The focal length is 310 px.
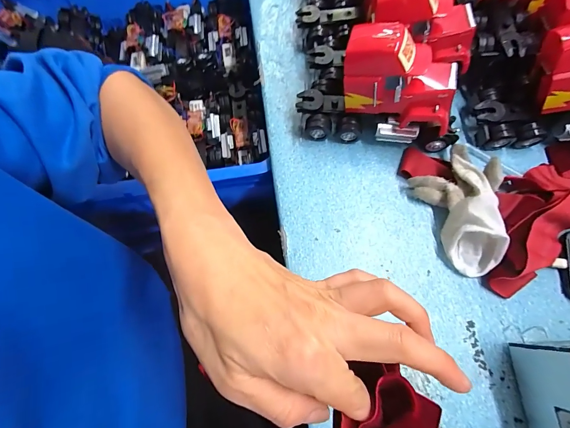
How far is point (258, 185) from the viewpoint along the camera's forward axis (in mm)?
446

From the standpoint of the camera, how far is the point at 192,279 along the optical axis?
15.6cm

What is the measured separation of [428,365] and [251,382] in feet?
0.284

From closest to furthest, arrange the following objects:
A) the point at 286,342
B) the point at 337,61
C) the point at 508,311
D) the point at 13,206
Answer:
the point at 286,342, the point at 13,206, the point at 508,311, the point at 337,61

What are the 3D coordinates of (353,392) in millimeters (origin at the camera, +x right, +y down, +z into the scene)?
(33, 86, 147)

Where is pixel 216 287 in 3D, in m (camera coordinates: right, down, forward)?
(-0.034, 0.037, 0.152)

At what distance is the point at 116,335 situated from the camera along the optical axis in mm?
282

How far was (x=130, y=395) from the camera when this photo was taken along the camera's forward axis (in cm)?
28.2

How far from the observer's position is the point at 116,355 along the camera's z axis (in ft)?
0.910

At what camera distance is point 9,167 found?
187mm

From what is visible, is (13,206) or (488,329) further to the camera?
(488,329)

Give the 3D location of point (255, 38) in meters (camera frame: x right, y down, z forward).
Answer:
(-0.043, -0.259, 0.453)

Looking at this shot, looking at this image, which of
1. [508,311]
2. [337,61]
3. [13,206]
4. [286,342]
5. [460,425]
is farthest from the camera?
[337,61]

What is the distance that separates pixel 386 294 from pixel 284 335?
5.9cm

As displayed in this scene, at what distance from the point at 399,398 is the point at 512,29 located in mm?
423

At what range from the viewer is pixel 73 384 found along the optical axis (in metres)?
0.234

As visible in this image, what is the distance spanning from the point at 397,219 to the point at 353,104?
0.472ft

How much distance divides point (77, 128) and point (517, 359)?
436 mm

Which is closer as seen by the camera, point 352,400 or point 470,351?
point 352,400

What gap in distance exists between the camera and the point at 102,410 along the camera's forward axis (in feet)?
0.821

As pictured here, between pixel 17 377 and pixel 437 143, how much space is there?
440 millimetres

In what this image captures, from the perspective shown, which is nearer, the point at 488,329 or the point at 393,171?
the point at 488,329

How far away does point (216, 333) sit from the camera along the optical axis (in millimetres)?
145
